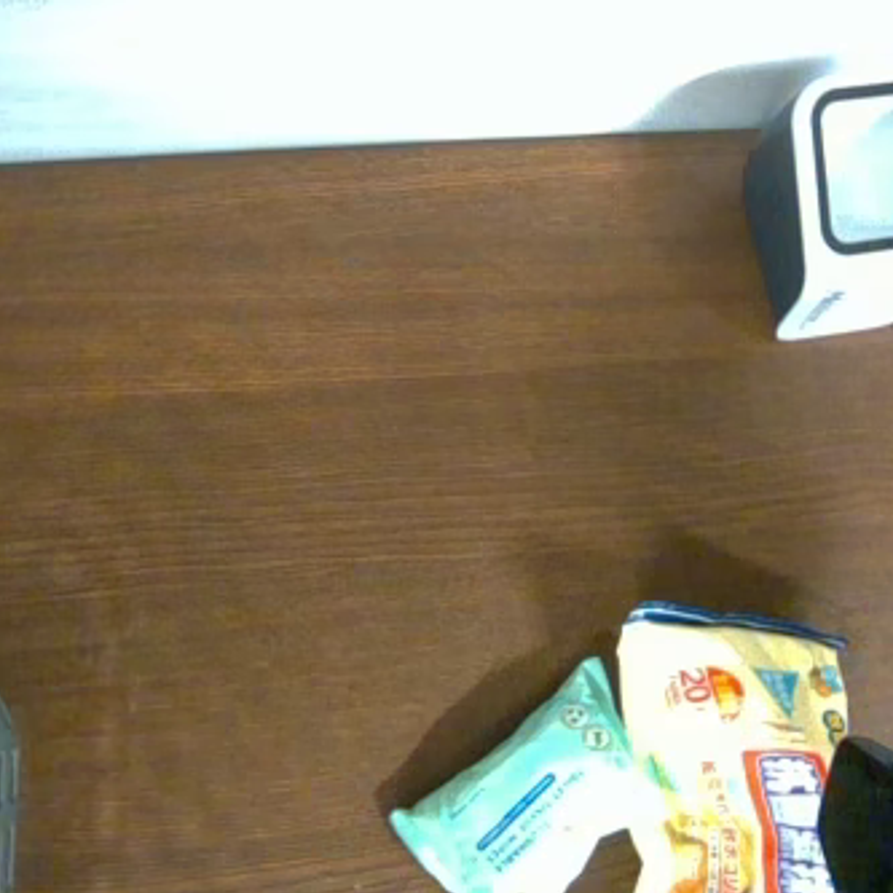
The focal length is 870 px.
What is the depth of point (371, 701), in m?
0.450
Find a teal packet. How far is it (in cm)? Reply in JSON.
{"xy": [500, 832], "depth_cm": 41.3}
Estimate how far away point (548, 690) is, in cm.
45.8
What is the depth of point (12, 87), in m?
0.447
